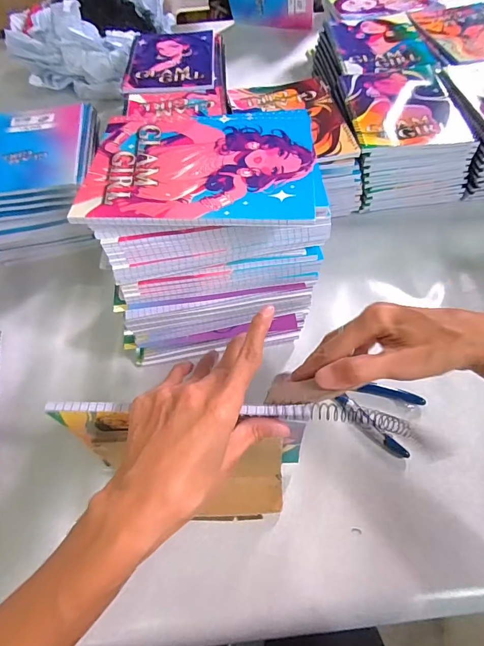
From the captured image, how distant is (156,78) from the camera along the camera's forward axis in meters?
0.674

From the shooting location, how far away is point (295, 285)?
1.359 feet

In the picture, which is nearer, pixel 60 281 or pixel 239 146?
pixel 239 146

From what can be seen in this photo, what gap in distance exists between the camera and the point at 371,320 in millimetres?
289

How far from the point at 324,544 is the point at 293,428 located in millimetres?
115

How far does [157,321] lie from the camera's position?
414 millimetres

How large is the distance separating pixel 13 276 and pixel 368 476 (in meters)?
0.548

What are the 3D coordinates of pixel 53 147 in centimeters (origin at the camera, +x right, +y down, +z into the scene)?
(-27.6, -25.7, 59.0)

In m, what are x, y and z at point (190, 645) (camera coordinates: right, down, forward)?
(-0.044, 0.276, 0.345)

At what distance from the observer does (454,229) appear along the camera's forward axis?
1.955ft

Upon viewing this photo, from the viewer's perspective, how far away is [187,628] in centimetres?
34.7

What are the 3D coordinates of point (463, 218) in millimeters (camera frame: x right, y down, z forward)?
(337, -158, 611)

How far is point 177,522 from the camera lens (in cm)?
23.6

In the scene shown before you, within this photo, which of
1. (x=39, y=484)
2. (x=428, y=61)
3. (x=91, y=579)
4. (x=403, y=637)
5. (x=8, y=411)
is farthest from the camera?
(x=403, y=637)

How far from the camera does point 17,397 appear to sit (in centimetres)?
47.6

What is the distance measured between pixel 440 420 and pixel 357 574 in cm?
18.0

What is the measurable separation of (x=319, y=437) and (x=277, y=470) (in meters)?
0.058

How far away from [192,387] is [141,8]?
3.429 feet

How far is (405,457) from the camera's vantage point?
1.364 ft

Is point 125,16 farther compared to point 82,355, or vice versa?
point 125,16

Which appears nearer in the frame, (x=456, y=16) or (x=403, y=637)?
(x=456, y=16)

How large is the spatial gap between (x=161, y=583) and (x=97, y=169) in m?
0.369

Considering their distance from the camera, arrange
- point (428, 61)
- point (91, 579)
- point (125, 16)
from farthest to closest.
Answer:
point (125, 16)
point (428, 61)
point (91, 579)
